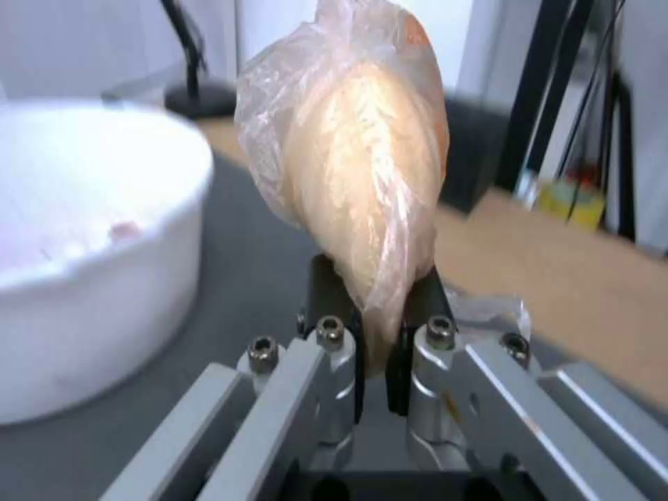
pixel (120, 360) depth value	22.2cm
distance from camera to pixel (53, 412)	22.1cm
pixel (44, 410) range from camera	21.7cm
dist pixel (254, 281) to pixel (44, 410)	16.5cm
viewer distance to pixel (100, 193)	33.6cm
